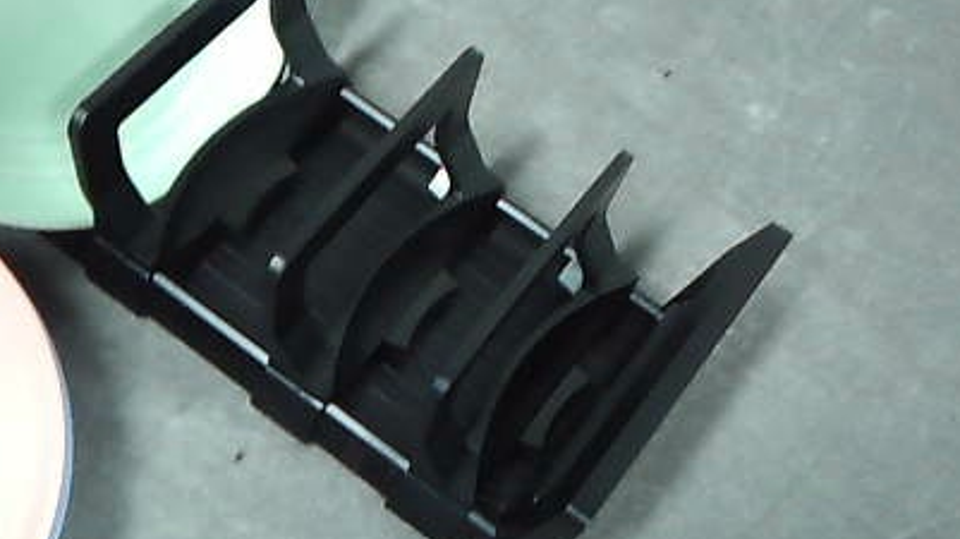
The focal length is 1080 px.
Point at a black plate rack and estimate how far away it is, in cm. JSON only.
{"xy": [511, 427], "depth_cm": 34.7}
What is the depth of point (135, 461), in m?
0.345
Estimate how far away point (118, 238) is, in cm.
34.1
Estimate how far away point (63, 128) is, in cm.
34.5
